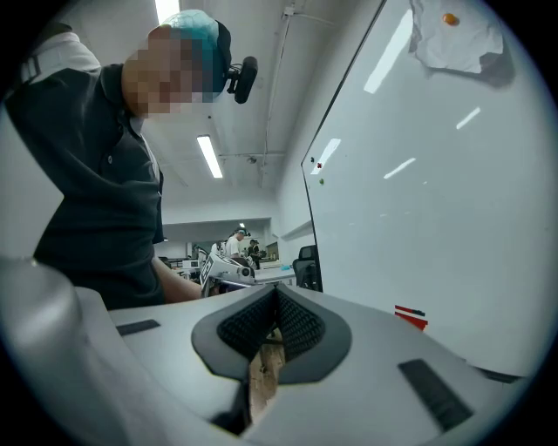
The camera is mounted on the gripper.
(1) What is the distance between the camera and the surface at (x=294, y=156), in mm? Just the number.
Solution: 2185
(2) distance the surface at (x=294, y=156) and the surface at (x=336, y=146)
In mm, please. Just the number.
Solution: 1881
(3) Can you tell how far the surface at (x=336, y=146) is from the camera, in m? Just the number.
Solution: 0.48
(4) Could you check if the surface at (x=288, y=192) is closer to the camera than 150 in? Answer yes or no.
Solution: Yes
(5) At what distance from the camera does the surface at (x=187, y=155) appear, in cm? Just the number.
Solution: 226
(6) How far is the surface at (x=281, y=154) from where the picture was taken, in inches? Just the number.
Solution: 102
